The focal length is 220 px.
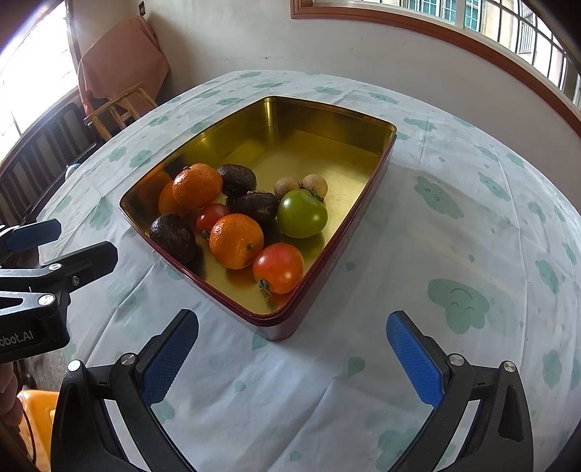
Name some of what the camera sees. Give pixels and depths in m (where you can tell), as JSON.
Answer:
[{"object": "green tomato", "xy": [301, 214], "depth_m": 0.160}, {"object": "red tin box", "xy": [324, 274]}]

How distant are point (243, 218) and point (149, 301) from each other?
4.14 inches

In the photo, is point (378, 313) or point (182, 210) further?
point (182, 210)

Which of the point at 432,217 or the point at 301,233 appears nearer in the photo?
the point at 301,233

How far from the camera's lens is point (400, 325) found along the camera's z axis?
91 millimetres

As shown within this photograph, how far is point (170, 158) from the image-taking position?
0.182 meters

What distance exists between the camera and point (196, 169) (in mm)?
154

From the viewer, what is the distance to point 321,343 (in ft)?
0.437

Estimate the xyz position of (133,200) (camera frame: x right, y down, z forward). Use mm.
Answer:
(-144, -41, 165)

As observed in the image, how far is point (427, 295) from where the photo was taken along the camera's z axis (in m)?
0.146

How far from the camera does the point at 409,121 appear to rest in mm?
312

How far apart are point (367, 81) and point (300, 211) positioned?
3.265ft

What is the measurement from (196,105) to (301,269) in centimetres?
46.5

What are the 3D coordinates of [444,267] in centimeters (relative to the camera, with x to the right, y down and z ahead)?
(13.1, 1.8, 15.8)

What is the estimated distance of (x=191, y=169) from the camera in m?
0.153

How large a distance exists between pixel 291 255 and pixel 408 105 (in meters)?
0.457

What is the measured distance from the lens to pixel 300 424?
103mm

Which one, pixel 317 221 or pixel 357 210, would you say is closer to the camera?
pixel 357 210
